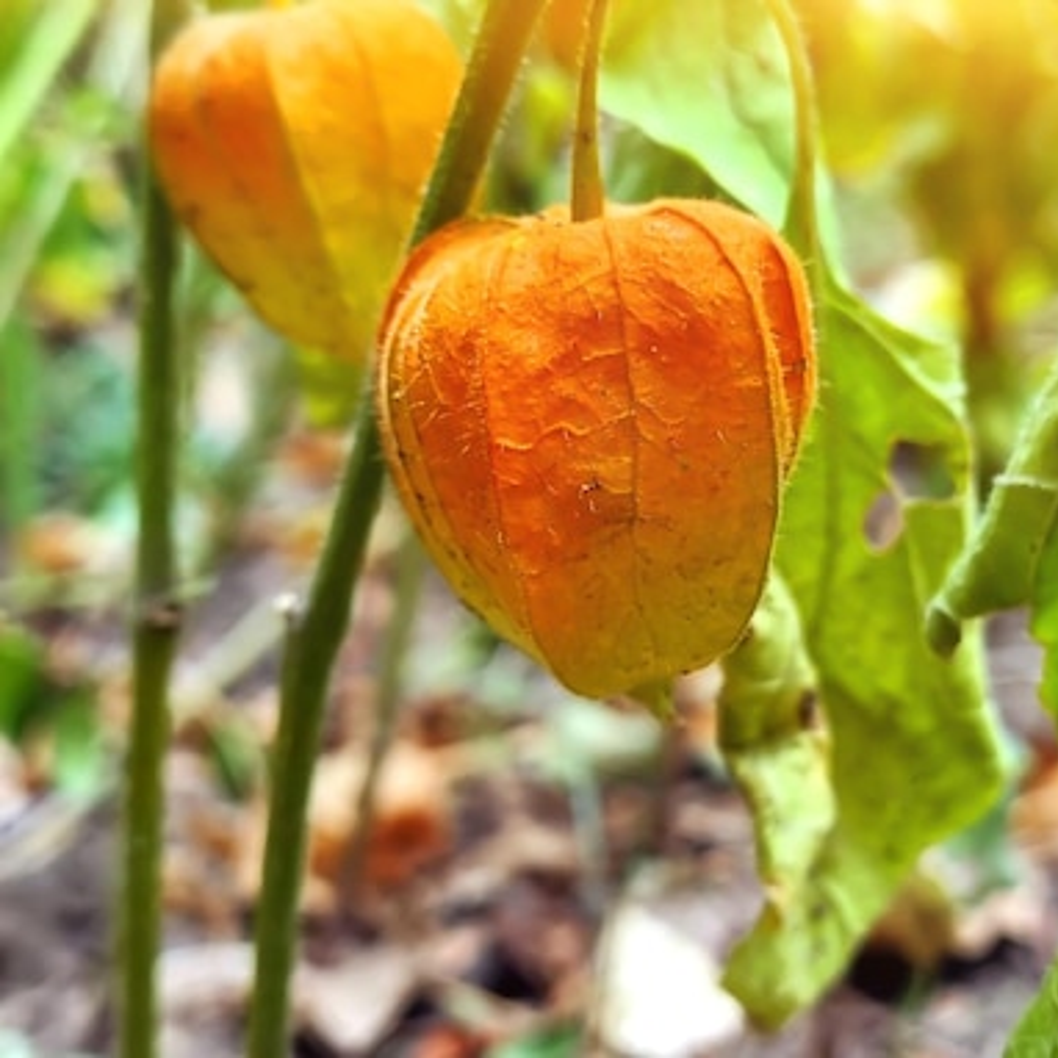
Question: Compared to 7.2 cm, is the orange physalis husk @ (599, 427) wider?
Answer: nope

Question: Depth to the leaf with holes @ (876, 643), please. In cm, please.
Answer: 33.5 cm

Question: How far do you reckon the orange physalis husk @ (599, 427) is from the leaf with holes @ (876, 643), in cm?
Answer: 8.0 cm

